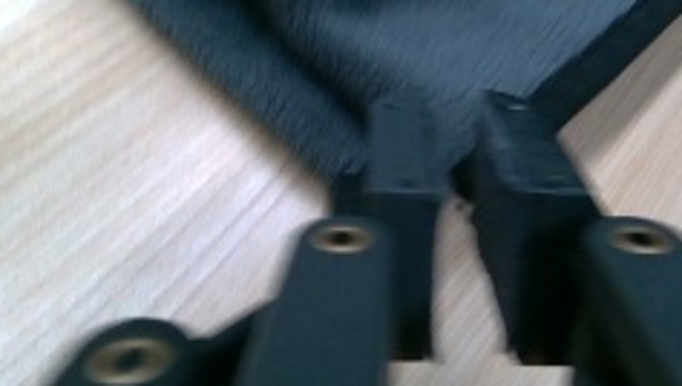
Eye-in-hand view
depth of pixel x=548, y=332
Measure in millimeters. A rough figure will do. 79 millimeters from the camera.
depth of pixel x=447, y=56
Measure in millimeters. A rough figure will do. 129 millimeters from the camera.
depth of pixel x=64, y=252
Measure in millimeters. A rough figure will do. 132 millimeters from the camera.
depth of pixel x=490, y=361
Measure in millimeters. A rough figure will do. 133 millimeters from the camera.
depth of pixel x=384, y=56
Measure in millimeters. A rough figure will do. 125 millimeters from the camera.
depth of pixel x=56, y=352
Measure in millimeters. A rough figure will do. 124 millimeters from the camera.
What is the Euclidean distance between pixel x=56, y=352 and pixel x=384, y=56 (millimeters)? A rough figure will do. I get 84 millimeters.
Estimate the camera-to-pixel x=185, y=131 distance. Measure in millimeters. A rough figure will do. It's roughly 147 millimeters from the lens.
